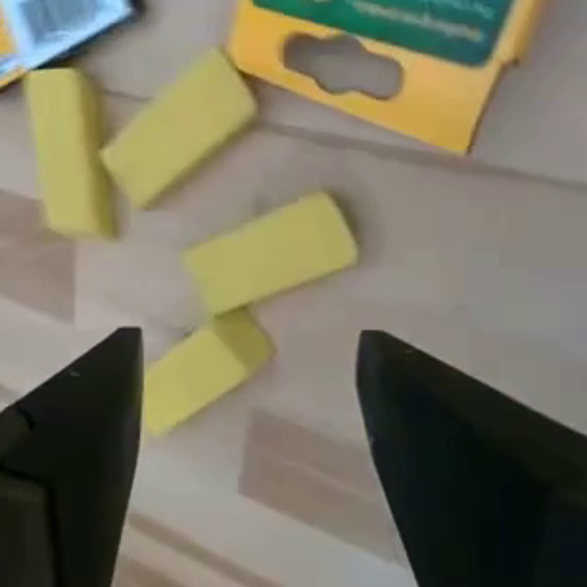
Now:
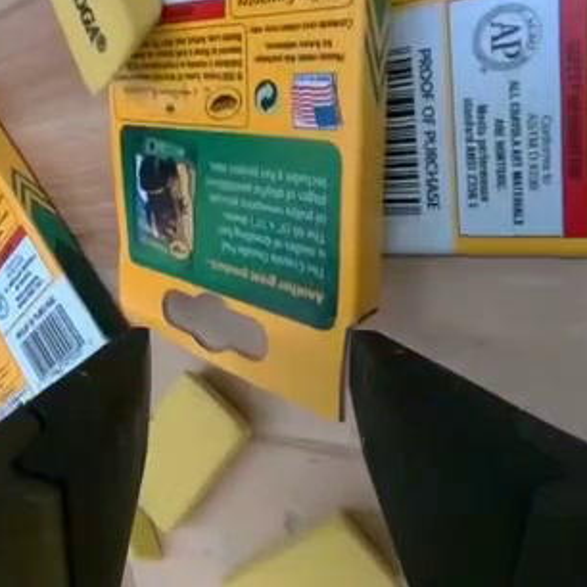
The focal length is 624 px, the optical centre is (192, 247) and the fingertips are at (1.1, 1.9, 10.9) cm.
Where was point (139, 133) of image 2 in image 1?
out of view
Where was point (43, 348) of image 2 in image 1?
[46, 10]
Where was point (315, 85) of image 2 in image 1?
out of view
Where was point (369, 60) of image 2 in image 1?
out of view
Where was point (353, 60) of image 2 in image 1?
out of view
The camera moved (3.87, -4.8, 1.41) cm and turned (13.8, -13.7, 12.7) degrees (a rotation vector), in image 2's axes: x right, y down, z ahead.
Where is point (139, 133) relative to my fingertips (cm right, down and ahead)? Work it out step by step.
Match in image 1: out of view, so can't triangulate
Depth ≈ 13.4 cm
Right of the camera = (x − centre x) × depth / focal length = (139 − 192) × 13.4 / 624 = -1.1 cm
Down from the camera = (y − centre y) × depth / focal length = (133 − 247) × 13.4 / 624 = -2.4 cm
Offset = (right, down, depth) − fingertips = (-1.1, -2.4, 13.4) − (1.1, 1.9, 10.9) = (-2.2, -4.3, 2.5) cm
Would closing now pinch that exact spot? no
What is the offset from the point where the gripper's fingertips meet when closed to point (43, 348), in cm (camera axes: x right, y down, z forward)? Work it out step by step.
Match in image 1: (46, 10)
Lens distortion: small
Corrected for the turn = (46, 10) rotated by (-13.8, 13.7, -12.7) degrees = (173, 193)
Shift in y = 193 − 348 = -155 px
Pixels from centre = 193 − 247 = -54 px
Depth = (focal length × move down − pixels from centre × move ahead) / shift = (624 × (-4.8) − (-54) × 1.41) / (-155) = (-2995.2 − (-76.14)) / (-155) = -2919.06 / (-155) = 18.8 cm
Right of the camera = (x − centre x) × depth / focal length = (43 − 192) × 18.8 / 624 = -4.5 cm
Down from the camera = (y − centre y) × depth / focal length = (348 − 247) × 18.8 / 624 = 3.0 cm
Offset = (right, down, depth) − fingertips = (-4.5, 3.0, 18.8) − (1.1, 1.9, 10.9) = (-5.6, 1.1, 7.9) cm
Would closing now pinch that exact spot? no
